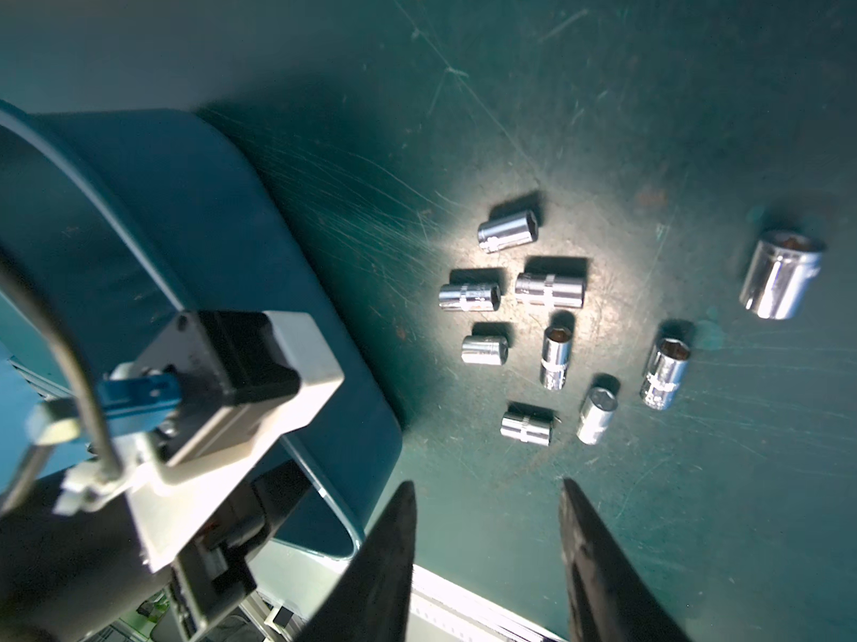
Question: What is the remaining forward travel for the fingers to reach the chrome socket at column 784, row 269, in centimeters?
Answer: Close to 3.4 cm.

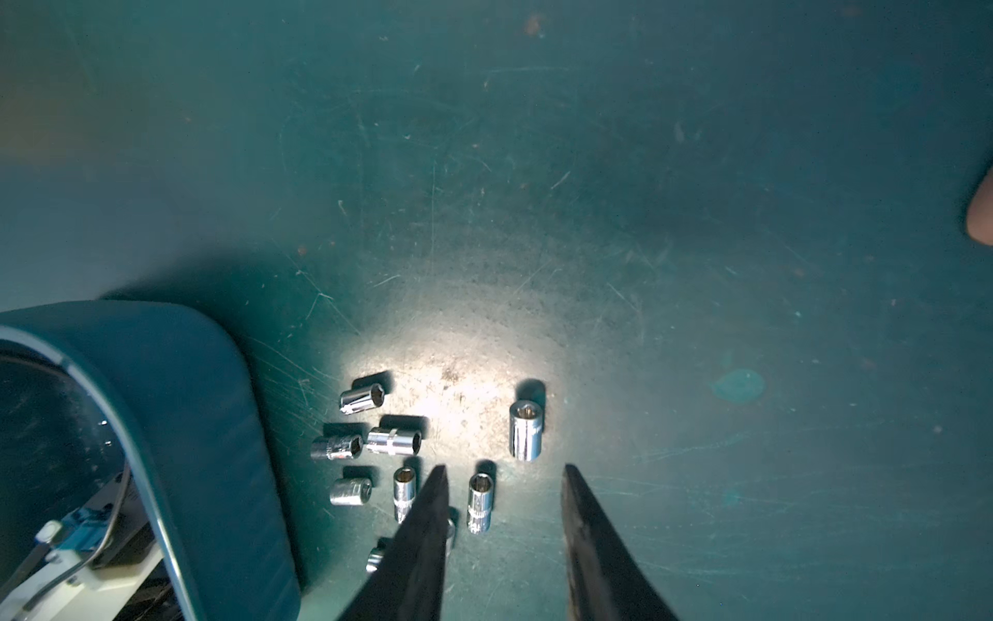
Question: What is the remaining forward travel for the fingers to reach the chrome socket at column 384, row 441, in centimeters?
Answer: Close to 6.8 cm.

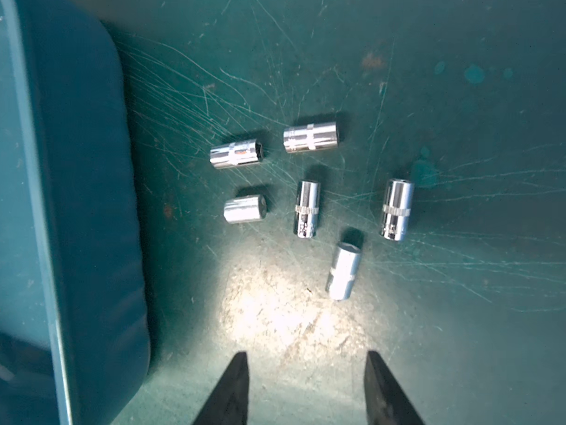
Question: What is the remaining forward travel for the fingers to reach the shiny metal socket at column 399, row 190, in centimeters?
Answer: Close to 6.8 cm.

